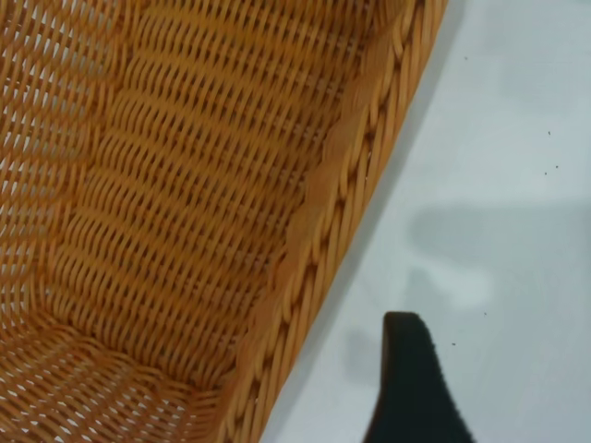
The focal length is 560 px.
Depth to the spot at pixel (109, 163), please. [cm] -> about 30.7 centimetres
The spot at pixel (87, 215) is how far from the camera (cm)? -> about 31.2 centimetres
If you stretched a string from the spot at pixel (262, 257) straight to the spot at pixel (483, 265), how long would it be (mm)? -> about 108 millimetres
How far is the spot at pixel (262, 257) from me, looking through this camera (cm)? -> about 28.7 centimetres
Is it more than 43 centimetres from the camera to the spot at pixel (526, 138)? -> no
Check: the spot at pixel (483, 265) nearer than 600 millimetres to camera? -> yes
